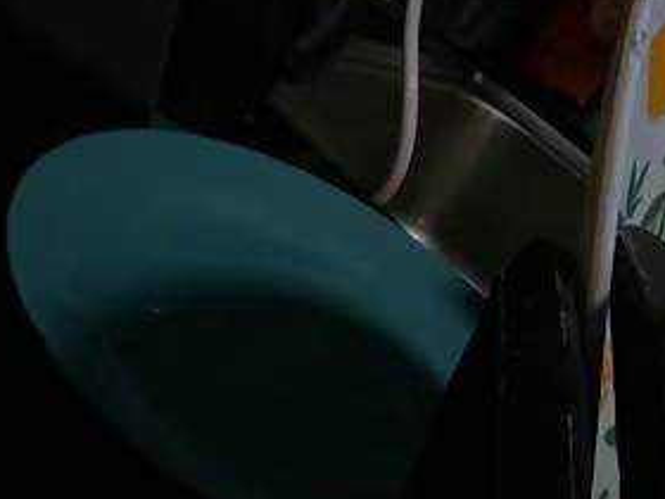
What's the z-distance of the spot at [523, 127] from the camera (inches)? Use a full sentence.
The distance from the camera to the spot at [523, 127] is 37.7in.

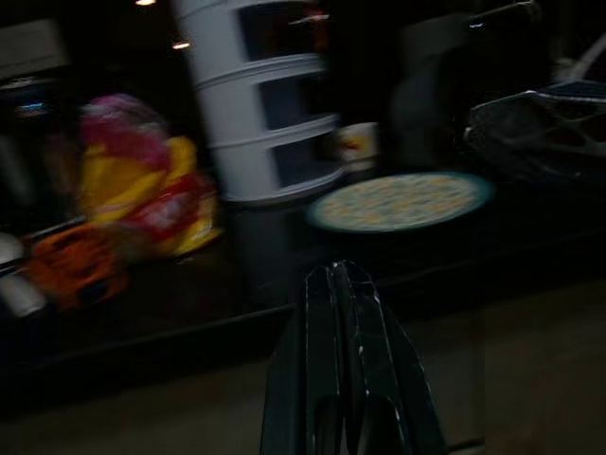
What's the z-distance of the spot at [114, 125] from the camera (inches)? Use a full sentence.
The distance from the camera to the spot at [114, 125] is 18.0in.

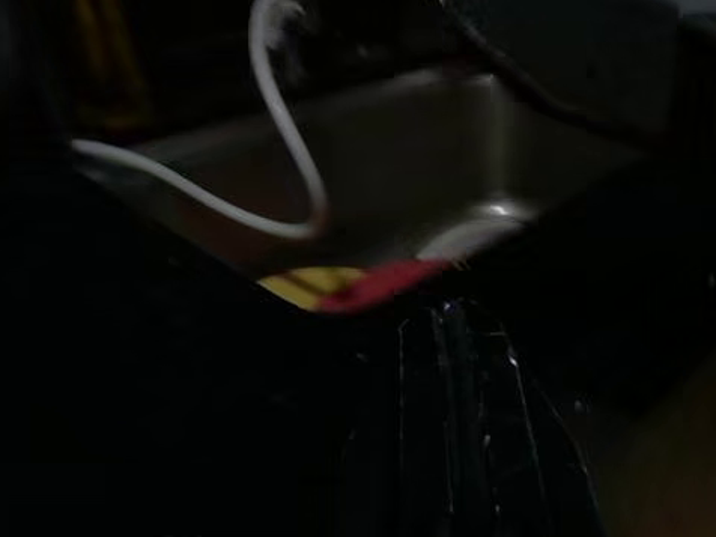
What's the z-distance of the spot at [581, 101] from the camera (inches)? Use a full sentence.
The distance from the camera to the spot at [581, 101] is 4.4in.

